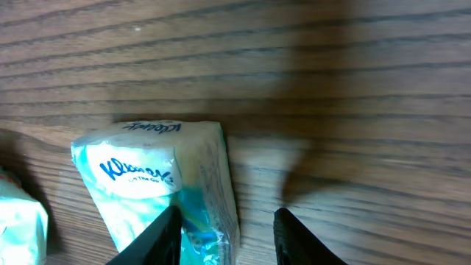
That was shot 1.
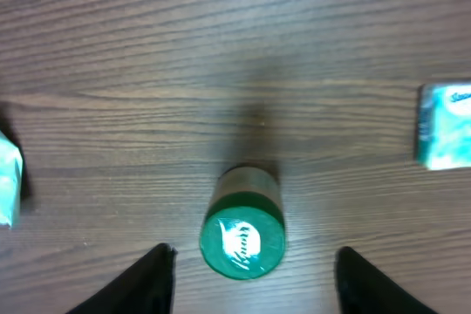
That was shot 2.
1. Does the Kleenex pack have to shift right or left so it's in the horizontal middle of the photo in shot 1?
Right.
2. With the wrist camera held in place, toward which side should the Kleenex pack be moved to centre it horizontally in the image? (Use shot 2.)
Left.
